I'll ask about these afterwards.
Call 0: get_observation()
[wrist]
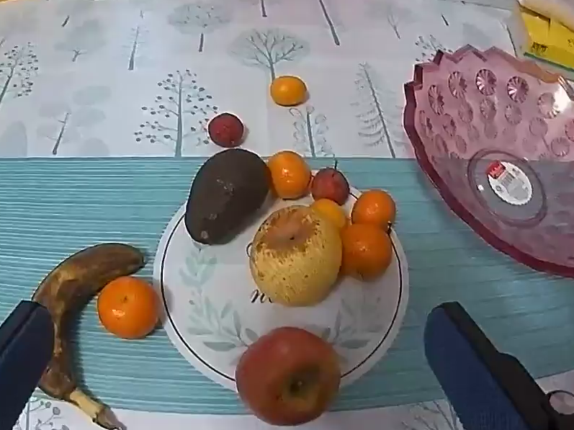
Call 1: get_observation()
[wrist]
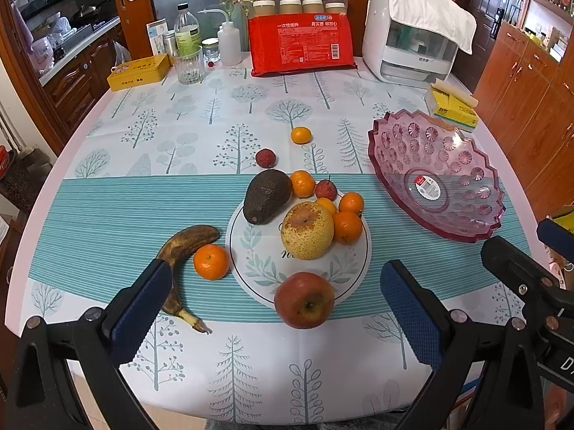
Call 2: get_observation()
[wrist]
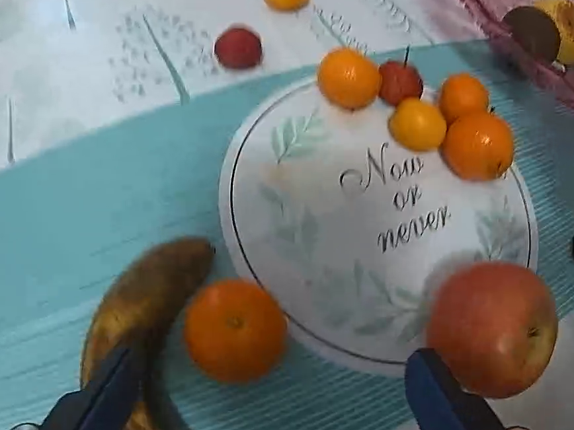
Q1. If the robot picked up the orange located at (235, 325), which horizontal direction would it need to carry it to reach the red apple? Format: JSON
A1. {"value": "right"}

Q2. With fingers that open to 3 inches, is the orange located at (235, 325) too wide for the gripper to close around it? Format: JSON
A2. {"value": false}

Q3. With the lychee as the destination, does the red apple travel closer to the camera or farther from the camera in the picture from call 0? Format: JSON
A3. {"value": "farther"}

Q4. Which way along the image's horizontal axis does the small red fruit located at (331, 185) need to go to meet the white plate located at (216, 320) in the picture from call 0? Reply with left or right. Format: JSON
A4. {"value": "left"}

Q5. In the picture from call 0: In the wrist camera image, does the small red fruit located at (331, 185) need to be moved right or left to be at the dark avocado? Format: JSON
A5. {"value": "left"}

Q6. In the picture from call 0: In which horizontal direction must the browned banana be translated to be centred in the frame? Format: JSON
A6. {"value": "right"}

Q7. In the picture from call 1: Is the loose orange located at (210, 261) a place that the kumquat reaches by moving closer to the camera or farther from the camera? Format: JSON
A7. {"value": "closer"}

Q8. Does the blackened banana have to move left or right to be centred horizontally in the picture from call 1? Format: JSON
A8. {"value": "right"}

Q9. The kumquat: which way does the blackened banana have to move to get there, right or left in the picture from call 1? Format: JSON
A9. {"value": "right"}

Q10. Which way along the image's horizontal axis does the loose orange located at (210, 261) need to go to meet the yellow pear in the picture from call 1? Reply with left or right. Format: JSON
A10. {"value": "right"}

